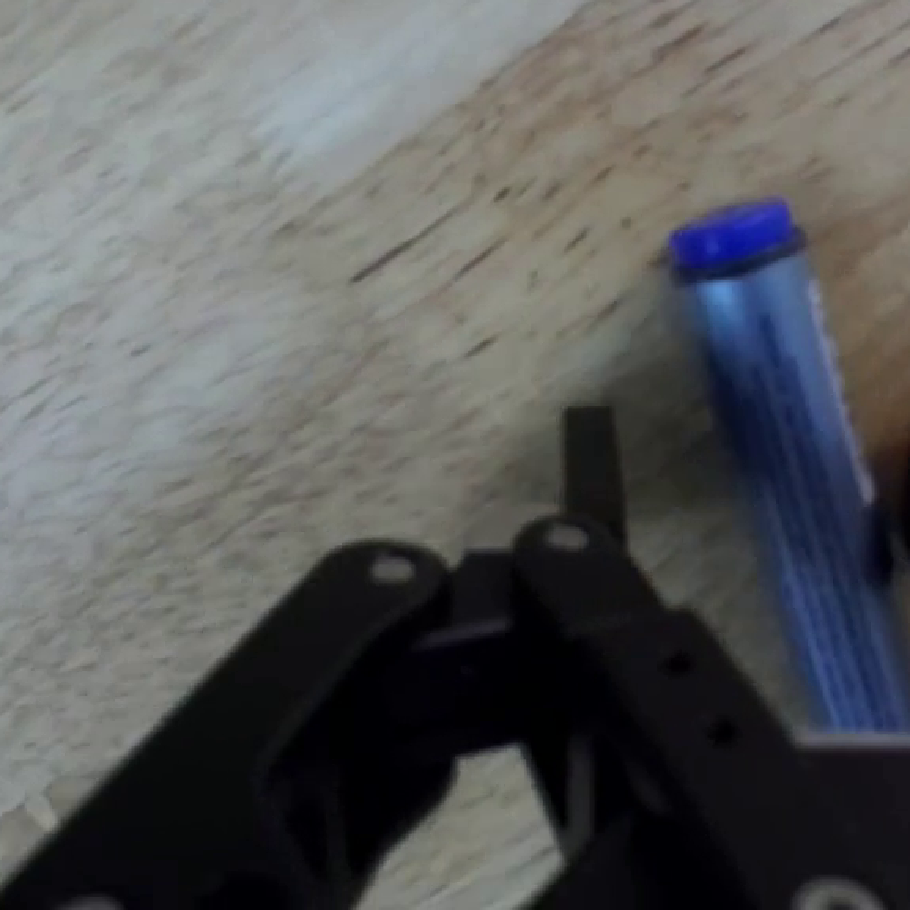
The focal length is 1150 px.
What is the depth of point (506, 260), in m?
0.169
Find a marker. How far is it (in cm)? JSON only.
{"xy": [740, 246], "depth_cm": 15.7}
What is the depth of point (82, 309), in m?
0.175
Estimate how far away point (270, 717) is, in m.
0.096
